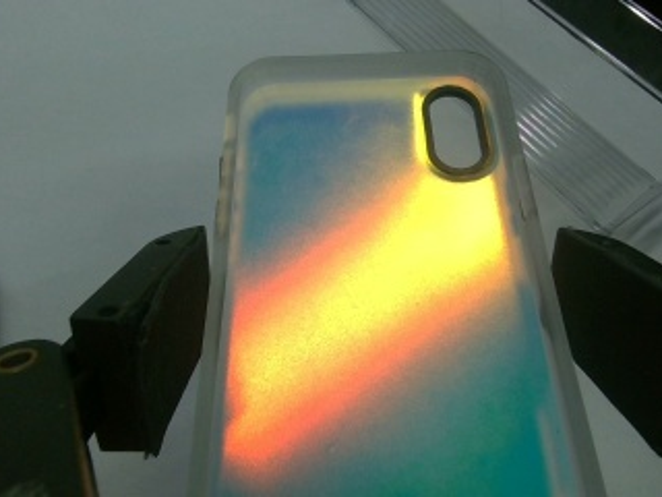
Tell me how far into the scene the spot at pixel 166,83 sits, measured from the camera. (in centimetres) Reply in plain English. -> From the lens, the spot at pixel 166,83 is about 22.5 centimetres away.
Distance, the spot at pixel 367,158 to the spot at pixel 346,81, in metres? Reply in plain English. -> The direct distance between the spot at pixel 367,158 and the spot at pixel 346,81 works out to 0.020 metres.
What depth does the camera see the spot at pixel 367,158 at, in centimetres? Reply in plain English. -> In camera coordinates, the spot at pixel 367,158 has a depth of 9.4 centimetres.
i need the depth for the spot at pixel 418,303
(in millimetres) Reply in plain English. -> The camera is separated from the spot at pixel 418,303 by 83 millimetres.
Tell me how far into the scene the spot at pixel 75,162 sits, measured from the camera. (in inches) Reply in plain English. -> The range from the camera to the spot at pixel 75,162 is 7.2 inches.
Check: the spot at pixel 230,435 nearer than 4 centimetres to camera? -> no
